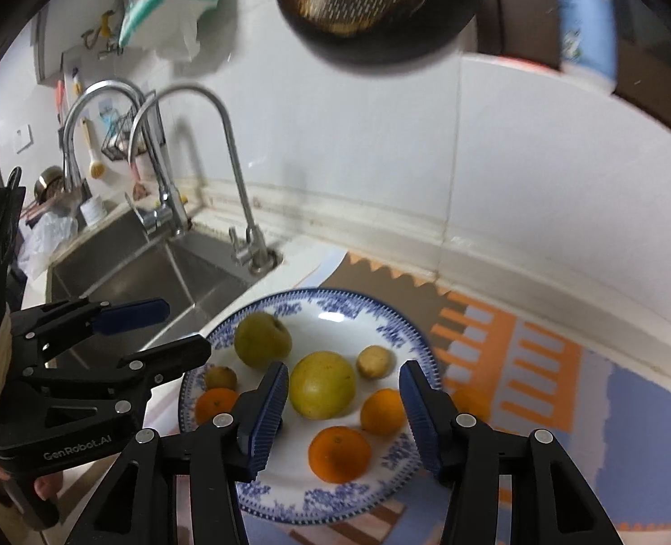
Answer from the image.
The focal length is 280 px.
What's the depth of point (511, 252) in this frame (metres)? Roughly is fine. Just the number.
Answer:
0.25
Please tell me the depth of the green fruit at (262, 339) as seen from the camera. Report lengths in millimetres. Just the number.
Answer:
207
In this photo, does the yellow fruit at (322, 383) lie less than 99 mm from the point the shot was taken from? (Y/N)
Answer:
N.
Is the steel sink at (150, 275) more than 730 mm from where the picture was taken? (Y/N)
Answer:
N.
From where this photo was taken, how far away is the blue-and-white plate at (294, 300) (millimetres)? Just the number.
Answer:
281
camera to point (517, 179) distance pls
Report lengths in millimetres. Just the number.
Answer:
210
